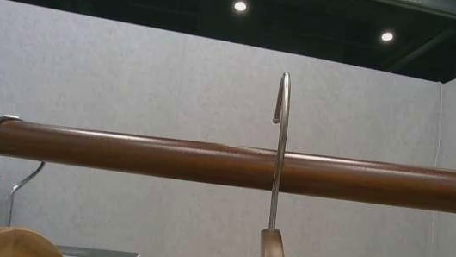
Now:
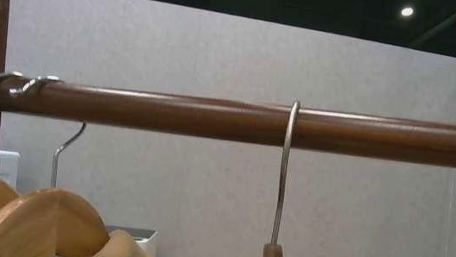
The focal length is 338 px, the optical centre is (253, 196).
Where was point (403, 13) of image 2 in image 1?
[384, 38]
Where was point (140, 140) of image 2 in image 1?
hidden
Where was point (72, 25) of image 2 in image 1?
[57, 48]
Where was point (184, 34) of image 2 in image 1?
[169, 58]
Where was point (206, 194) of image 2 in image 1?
[191, 215]
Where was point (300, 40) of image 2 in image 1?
[284, 64]
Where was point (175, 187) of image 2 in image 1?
[160, 208]
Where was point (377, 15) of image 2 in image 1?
[359, 40]
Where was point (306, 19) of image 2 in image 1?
[291, 43]
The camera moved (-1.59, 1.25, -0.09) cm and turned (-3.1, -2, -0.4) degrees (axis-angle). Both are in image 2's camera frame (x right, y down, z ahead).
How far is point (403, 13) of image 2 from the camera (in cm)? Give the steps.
In image 1: (384, 38)
Lens distortion: small
Without the rotation = (384, 38) rotated by (3.1, 2, 0.4) degrees = (403, 14)
Shift in y = 14 − 13 = 1 px, too small to triangulate
Depth ≈ 451.9 cm
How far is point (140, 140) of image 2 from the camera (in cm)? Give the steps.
In image 1: hidden, so can't triangulate
Depth ≈ 174.3 cm
